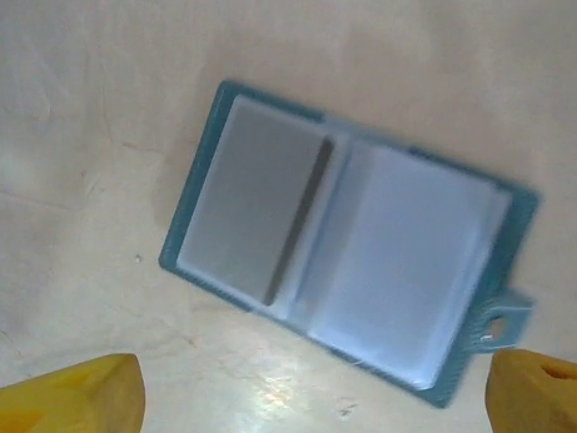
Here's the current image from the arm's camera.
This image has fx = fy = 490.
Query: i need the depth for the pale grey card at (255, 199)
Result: 241mm
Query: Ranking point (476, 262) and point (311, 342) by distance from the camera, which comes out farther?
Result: Point (311, 342)
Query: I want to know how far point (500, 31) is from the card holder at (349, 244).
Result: 113mm
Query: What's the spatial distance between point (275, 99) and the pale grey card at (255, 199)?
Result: 50mm
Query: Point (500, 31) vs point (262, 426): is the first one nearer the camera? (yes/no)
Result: Yes
